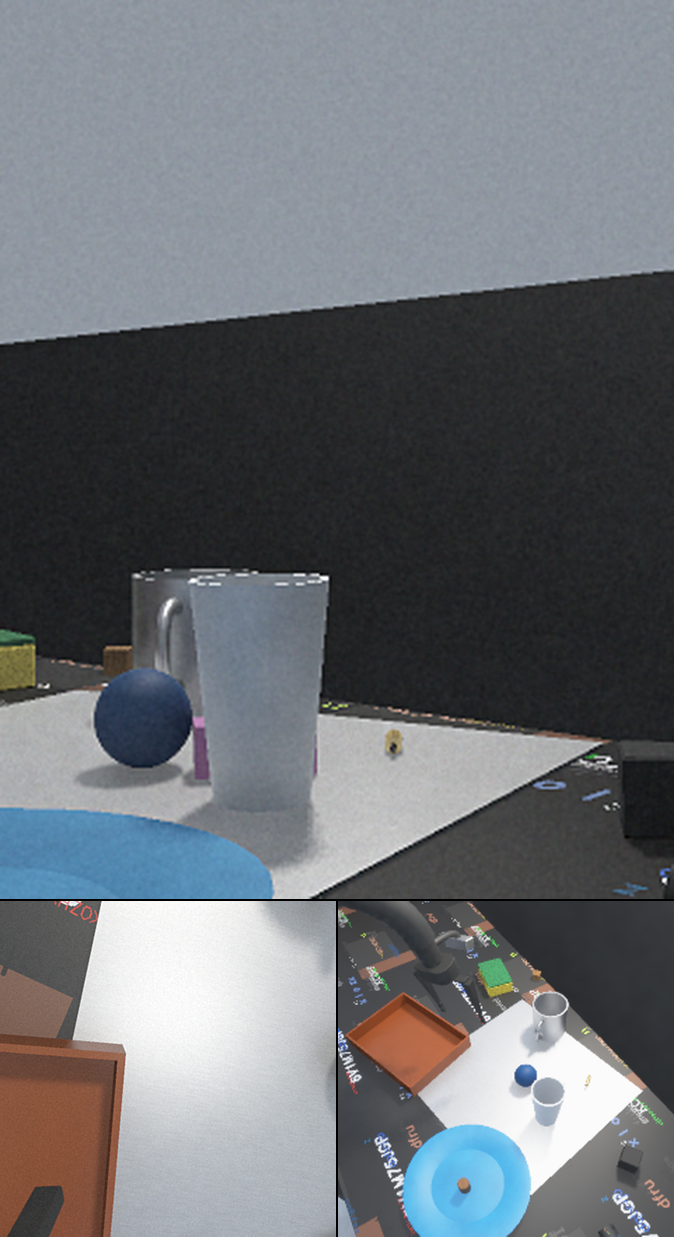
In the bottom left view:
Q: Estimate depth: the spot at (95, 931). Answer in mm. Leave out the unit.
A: 267
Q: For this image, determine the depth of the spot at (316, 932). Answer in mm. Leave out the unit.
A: 290
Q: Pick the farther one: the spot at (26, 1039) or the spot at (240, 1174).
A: spot at (240, 1174)
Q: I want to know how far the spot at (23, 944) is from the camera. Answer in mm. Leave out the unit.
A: 264
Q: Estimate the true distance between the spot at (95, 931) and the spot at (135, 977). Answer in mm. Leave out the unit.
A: 37
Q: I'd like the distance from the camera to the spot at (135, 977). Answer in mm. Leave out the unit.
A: 276
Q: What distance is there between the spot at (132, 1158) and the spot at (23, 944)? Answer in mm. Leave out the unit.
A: 161
